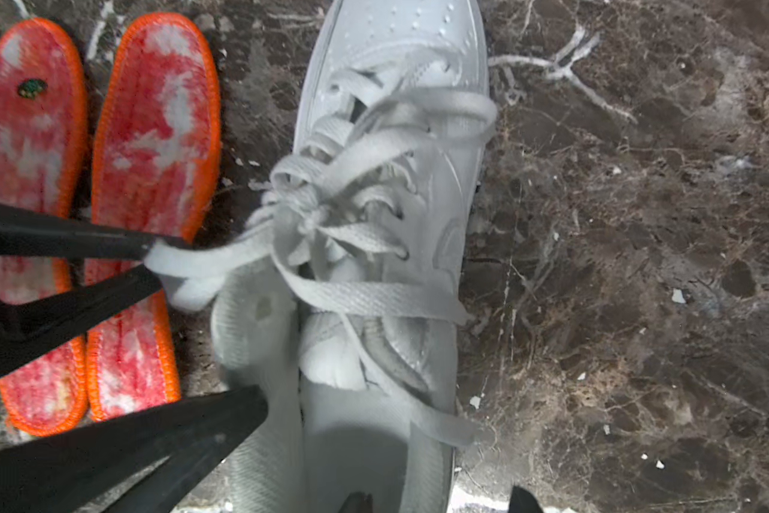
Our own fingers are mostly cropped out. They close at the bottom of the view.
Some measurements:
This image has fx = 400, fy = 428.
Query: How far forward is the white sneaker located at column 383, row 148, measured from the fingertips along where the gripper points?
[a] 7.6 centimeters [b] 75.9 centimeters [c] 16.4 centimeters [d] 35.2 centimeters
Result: a
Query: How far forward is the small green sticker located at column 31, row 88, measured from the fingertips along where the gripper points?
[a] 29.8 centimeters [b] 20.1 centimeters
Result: b
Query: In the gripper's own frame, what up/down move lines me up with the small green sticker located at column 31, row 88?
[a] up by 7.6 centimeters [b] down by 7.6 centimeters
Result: a
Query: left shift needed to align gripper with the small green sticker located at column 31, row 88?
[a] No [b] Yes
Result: b
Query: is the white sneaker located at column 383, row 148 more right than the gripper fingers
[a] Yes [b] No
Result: b
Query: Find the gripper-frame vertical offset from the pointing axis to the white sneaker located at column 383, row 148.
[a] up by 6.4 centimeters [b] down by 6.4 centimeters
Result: a
